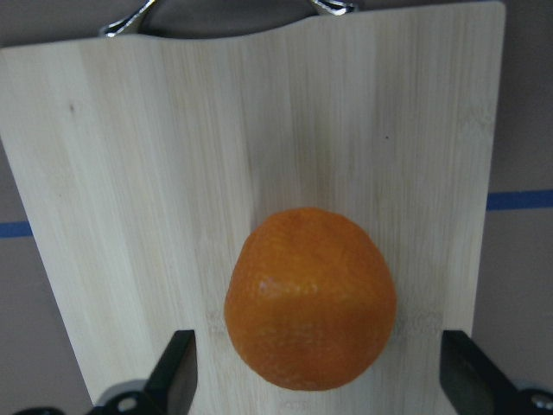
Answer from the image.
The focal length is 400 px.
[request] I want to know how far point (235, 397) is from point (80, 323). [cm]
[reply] 10.8
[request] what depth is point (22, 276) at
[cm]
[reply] 24.9
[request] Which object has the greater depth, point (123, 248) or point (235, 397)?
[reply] point (235, 397)
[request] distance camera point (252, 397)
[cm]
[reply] 25.7
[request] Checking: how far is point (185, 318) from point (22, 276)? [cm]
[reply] 10.7
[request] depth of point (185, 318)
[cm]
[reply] 23.7
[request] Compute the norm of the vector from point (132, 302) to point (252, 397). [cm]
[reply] 9.8
